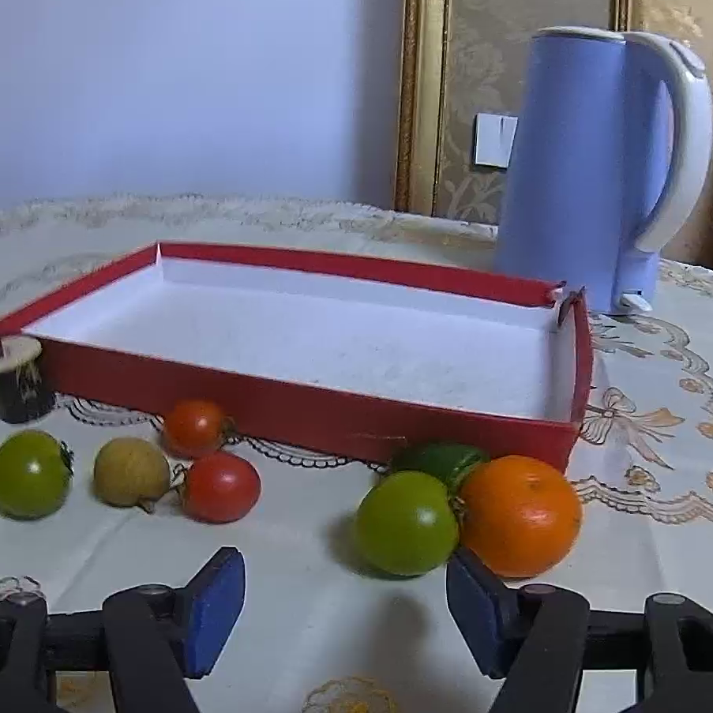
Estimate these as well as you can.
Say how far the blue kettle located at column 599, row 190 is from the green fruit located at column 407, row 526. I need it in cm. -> The vector from the blue kettle located at column 599, row 190 to the green fruit located at column 407, row 526 has a length of 34.2 centimeters.
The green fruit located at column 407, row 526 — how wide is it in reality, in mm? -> The span of the green fruit located at column 407, row 526 from edge to edge is 32 millimeters.
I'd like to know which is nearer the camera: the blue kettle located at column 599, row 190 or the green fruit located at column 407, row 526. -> Out of the blue kettle located at column 599, row 190 and the green fruit located at column 407, row 526, closest to the camera is the green fruit.
